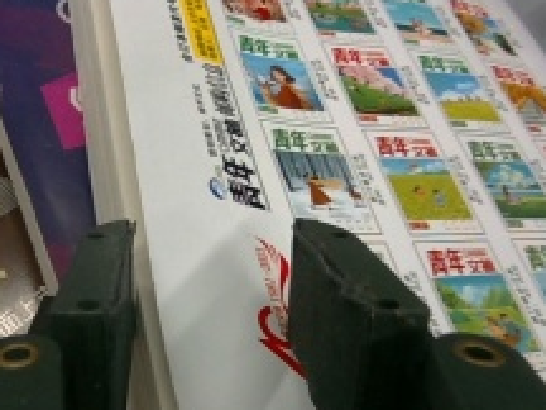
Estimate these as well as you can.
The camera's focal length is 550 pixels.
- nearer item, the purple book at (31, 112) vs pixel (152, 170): pixel (152, 170)
